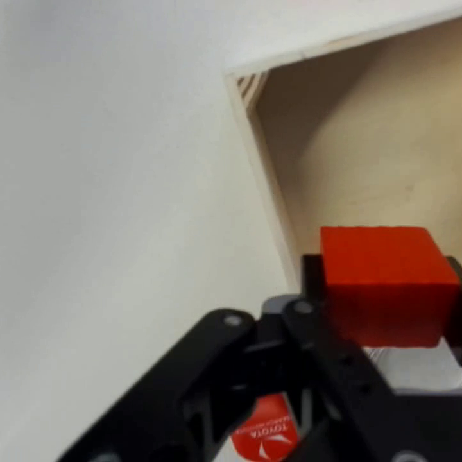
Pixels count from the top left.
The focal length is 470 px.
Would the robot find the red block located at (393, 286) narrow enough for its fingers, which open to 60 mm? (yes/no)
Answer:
yes
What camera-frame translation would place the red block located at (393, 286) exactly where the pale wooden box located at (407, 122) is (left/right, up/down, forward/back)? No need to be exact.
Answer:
31 mm to the right / 74 mm up / 107 mm forward
